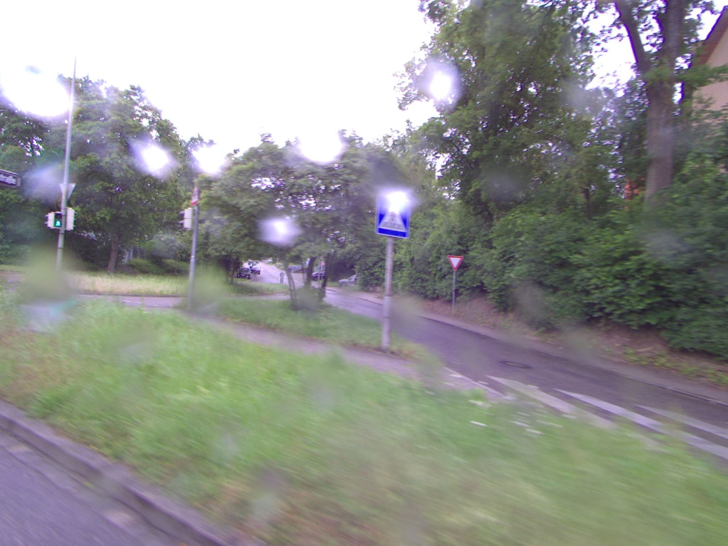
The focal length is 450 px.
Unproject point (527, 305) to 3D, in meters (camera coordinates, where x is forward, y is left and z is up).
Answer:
(16.91, -6.13, -1.20)

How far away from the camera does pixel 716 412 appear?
798cm

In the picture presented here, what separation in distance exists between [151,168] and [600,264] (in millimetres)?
32910

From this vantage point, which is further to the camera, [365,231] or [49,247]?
[49,247]

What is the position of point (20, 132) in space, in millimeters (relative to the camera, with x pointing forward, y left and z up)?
(32885, 25315, 9936)

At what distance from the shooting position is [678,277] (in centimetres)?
1136

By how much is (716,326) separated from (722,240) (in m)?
1.93

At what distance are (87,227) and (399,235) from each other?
3876 centimetres

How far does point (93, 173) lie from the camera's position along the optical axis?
3659cm

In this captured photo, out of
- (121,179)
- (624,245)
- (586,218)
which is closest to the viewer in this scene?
(624,245)

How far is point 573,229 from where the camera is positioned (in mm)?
17097

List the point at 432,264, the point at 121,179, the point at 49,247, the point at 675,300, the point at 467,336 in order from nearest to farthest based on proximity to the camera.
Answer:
the point at 675,300 < the point at 467,336 < the point at 432,264 < the point at 121,179 < the point at 49,247

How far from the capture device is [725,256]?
10594 mm

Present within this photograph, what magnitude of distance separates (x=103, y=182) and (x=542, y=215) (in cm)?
2876

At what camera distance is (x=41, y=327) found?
546 cm

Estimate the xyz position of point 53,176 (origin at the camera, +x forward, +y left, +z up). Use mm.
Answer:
(32342, 22519, 6744)

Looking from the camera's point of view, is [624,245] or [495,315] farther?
[495,315]

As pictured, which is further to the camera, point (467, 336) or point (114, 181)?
point (114, 181)

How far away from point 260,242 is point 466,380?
719cm

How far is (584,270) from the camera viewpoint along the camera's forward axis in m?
14.4

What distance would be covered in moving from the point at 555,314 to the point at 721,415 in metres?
7.72

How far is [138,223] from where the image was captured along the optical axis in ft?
109

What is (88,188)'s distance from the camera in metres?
33.4
